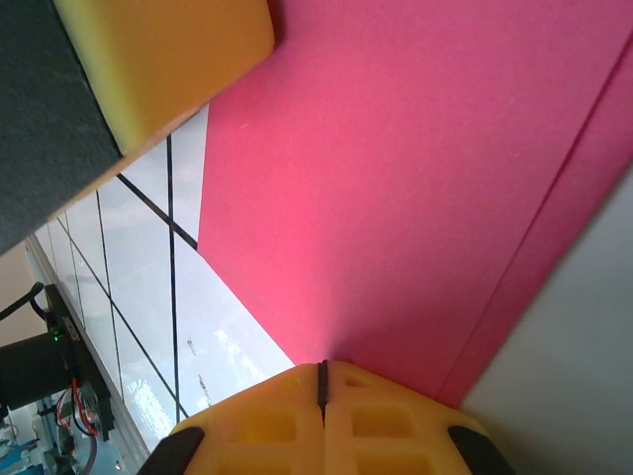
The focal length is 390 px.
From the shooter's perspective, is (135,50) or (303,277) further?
(303,277)

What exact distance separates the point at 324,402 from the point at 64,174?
0.060m

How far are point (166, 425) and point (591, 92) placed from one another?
0.245m

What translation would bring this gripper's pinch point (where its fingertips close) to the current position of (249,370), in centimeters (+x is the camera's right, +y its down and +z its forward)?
(-2.4, 0.8, 3.6)

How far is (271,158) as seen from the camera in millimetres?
95

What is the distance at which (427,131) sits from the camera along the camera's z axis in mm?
63

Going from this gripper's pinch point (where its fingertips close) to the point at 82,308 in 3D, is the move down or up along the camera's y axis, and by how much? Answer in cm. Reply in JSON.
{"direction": "down", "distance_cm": 2.6}

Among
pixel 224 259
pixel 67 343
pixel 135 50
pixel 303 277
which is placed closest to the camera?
pixel 135 50

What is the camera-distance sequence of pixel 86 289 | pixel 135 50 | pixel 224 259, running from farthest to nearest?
pixel 86 289 > pixel 224 259 > pixel 135 50

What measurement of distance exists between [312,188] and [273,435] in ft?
0.166

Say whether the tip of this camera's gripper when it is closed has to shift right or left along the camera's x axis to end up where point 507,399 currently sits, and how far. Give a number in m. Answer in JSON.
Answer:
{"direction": "right", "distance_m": 0.029}

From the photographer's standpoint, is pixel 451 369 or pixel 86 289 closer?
pixel 451 369

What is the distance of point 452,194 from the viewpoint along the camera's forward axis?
2.45 inches

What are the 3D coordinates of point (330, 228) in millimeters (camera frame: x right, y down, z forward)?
(3, -3, 85)

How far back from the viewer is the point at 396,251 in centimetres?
7.4

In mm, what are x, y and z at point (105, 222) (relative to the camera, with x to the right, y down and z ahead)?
(-121, -11, 223)

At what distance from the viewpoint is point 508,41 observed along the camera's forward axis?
51 mm

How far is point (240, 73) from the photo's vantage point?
7.6 cm

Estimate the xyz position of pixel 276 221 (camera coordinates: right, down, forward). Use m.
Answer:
(-0.010, -0.005, 0.100)

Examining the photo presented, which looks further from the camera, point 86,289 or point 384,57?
point 86,289

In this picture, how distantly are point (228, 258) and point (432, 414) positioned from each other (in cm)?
7.7

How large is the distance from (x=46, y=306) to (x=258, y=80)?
507 mm

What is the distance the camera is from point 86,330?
0.358 metres

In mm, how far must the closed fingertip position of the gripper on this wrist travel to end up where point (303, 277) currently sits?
26

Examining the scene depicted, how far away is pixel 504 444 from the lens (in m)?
0.066

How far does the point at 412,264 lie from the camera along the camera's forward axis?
0.071 m

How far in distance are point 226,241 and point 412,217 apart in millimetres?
69
